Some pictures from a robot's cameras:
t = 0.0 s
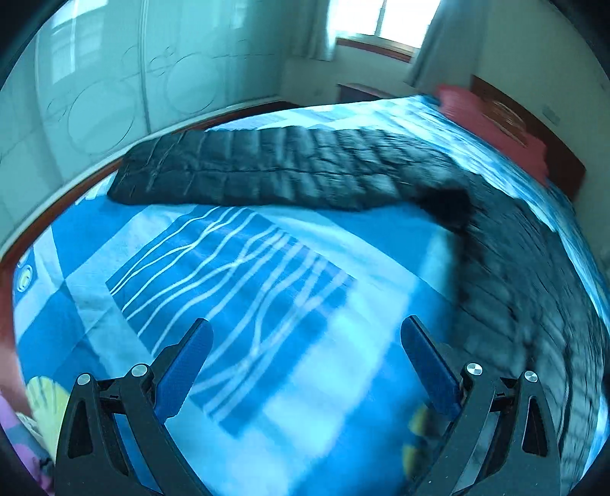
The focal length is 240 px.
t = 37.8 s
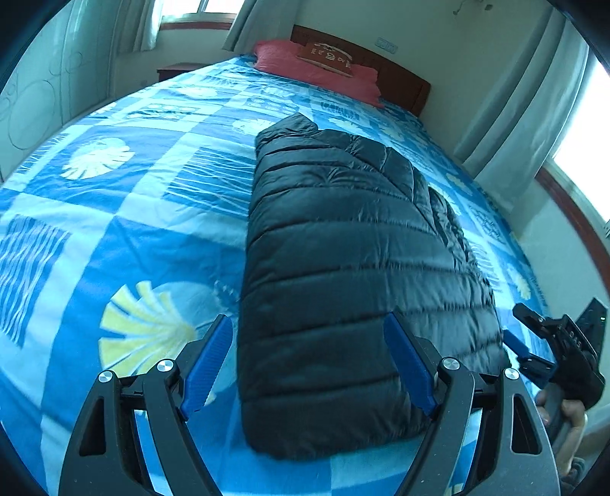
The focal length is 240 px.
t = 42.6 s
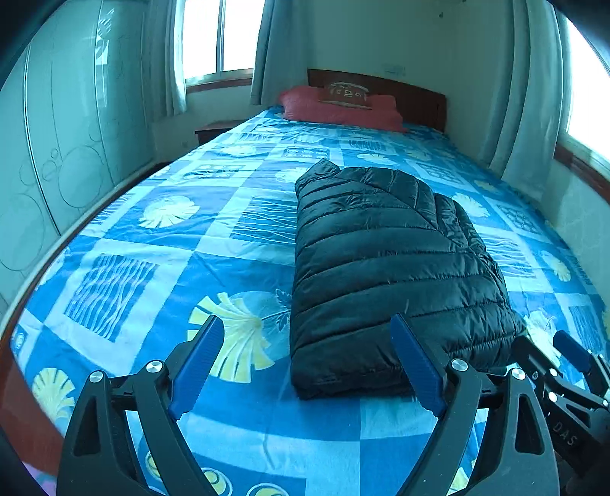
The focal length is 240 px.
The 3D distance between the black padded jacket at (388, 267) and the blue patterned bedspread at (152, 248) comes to 36.4 cm.
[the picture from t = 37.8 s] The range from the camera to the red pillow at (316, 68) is 105.3 cm.
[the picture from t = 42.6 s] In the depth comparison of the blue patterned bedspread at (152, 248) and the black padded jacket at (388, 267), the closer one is the black padded jacket.
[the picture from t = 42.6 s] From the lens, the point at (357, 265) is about 22.3 cm away.
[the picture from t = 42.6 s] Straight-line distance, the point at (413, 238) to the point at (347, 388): 17.1 cm.
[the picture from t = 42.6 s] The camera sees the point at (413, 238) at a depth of 24.2 cm.
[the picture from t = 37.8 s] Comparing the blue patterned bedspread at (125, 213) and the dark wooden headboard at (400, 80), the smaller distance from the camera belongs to the blue patterned bedspread.
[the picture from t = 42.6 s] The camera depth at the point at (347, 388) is 16.3 cm.
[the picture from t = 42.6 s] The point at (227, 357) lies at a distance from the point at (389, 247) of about 20.6 cm.
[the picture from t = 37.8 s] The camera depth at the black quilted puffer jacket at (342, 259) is 15.9 cm.
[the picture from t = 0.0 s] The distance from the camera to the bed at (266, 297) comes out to 16.8 cm.
